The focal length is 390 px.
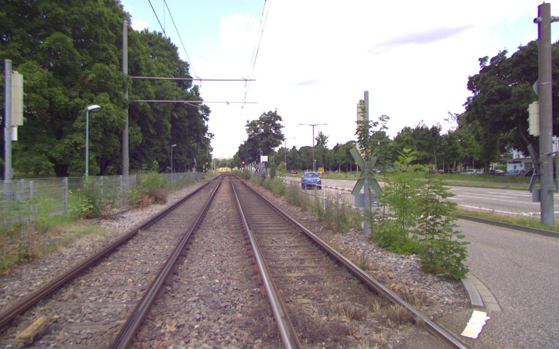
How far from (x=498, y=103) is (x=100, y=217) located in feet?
126

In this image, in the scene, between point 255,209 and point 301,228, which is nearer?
point 301,228

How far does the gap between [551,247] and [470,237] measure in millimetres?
1669

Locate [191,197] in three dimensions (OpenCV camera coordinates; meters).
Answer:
(-5.50, 1.37, 24.18)

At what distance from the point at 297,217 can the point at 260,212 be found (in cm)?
260

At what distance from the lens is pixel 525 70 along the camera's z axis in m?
39.4

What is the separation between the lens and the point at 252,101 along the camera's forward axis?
26.1 m

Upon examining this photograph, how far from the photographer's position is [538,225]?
10.7 m

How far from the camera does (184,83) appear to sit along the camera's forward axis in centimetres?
5828

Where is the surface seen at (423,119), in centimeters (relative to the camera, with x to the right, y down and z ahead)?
(2847, -1071, 8152)

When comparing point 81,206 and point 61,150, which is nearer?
point 81,206

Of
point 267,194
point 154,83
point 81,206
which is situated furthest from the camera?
point 154,83

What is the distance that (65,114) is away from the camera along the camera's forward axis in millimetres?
21596

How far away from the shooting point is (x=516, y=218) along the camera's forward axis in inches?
469

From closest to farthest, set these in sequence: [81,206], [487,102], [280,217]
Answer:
[81,206] → [280,217] → [487,102]

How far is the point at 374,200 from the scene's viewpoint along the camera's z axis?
33.7 ft

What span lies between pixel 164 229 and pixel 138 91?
2339 cm

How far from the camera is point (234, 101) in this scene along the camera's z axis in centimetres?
2601

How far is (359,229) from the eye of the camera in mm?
10317

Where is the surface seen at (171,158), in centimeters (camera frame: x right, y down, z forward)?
(-1474, -207, 5251)

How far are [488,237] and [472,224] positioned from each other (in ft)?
7.80

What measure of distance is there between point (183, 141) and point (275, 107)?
21.8 meters
